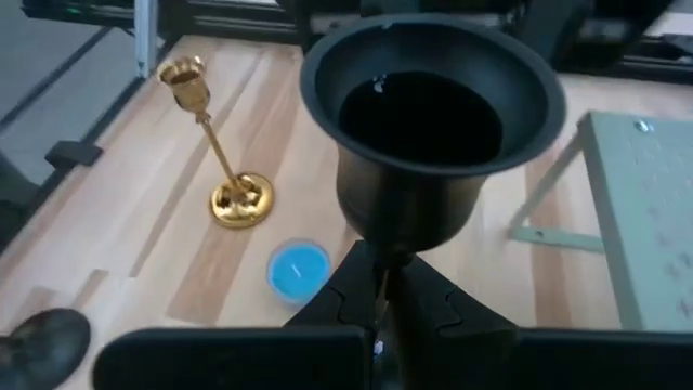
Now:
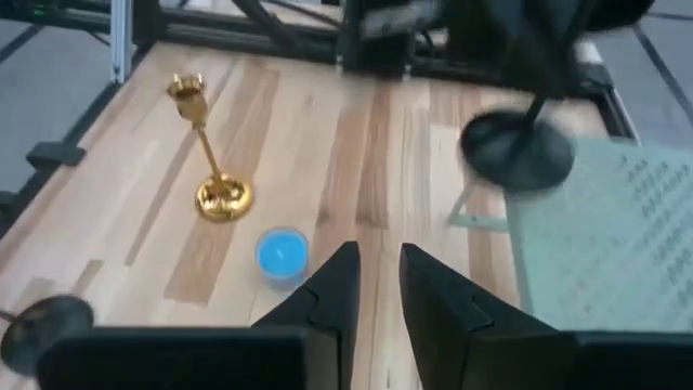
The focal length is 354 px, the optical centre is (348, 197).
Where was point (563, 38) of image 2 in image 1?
moved
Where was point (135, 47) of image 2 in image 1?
[162, 40]
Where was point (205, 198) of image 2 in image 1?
[219, 203]
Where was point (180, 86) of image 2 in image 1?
[176, 70]
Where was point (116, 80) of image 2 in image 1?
[140, 75]
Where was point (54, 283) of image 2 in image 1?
[55, 294]
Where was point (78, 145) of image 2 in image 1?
[96, 144]
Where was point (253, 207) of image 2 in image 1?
[272, 213]
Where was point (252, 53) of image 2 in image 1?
[281, 43]
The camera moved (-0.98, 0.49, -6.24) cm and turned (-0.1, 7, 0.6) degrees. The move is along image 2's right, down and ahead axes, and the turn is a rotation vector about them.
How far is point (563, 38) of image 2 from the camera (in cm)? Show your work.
Same point in image 1: it moved, so can't triangulate
Estimated depth ≈ 14.9 cm
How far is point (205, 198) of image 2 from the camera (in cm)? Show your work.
Same point in image 1: (219, 203)
Lens distortion: small
With the camera's turn undone = (219, 203) rotated by (0.1, -7, -0.6) degrees = (168, 204)
Disparity in x = 168 - 205 = -37 px
Pixels from centre = 168 - 348 = -180 px
Depth = (focal length × move right - pixels from centre × move ahead) / disparity = (354 × (-0.98) - (-180) × (-6.24)) / (-37) = (-346.92 - 1123.2) / (-37) = -1470.12 / (-37) = 39.7 cm
